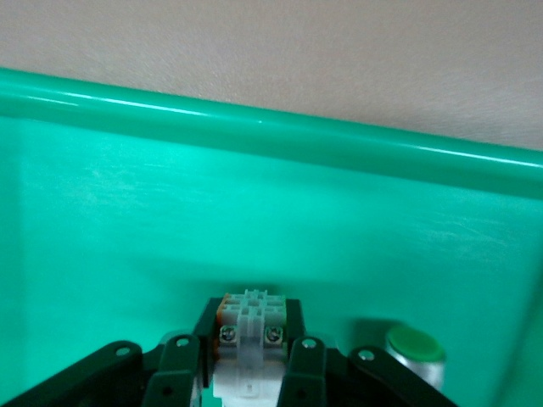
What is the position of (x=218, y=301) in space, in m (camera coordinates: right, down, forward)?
(-0.027, 0.045, 0.158)

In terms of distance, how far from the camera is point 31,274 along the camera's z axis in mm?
177

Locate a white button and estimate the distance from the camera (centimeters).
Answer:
[251,336], 12.8 centimeters

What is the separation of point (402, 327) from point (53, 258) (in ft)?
0.617

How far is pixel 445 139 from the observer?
132 millimetres

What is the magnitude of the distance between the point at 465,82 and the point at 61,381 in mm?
191

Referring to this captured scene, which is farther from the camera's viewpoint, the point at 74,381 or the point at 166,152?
the point at 166,152

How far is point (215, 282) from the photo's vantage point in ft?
0.574

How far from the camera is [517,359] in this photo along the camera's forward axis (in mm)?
178

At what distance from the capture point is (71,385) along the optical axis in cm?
9.2

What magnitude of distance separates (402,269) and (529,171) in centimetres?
7.0

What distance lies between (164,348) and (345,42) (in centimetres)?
14.7

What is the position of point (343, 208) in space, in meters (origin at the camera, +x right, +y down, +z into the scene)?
(0.034, 0.001, 0.163)

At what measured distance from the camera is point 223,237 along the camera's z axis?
0.555 ft

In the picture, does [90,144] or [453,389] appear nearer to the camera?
[90,144]

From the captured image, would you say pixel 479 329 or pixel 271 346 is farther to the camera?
pixel 479 329

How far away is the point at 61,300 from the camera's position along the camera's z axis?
18.0 cm

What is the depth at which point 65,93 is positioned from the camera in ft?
0.428
